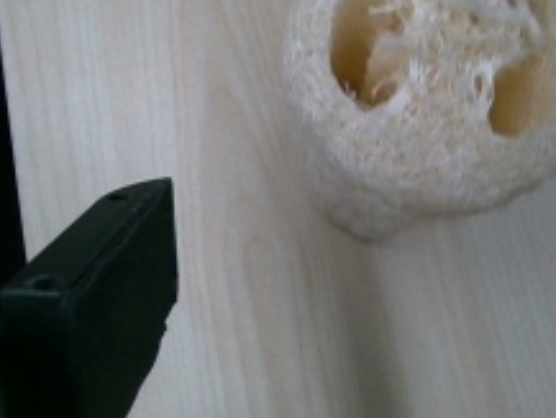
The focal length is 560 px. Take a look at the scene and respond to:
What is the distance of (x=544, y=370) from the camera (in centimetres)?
16.6

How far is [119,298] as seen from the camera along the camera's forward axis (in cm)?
7.8

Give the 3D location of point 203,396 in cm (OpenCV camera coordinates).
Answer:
(-2.2, 5.6, 17.4)

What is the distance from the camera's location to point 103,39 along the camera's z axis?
0.191m

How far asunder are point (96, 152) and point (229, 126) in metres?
0.044

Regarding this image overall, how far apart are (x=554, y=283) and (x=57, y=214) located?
0.159 m

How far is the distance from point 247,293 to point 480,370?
75 millimetres

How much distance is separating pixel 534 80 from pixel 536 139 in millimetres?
11

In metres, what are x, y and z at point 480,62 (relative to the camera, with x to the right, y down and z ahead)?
(0.037, -0.026, 0.096)

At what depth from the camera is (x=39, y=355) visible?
0.224ft

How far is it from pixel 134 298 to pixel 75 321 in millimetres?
16

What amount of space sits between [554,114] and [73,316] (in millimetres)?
82

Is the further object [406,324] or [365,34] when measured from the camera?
[406,324]

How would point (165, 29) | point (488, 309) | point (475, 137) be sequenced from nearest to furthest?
point (475, 137) < point (488, 309) < point (165, 29)

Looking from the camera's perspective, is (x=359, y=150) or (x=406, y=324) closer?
(x=359, y=150)

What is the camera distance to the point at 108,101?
0.188 m

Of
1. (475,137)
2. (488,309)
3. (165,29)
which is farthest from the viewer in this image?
(165,29)

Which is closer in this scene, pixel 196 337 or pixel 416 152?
pixel 416 152

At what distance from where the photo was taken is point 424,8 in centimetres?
9.7

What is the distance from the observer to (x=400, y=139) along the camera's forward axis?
0.099 meters

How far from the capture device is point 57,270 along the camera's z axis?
0.071 meters

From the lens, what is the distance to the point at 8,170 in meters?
0.304

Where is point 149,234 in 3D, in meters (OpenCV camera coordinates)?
(-0.019, 0.004, 0.088)
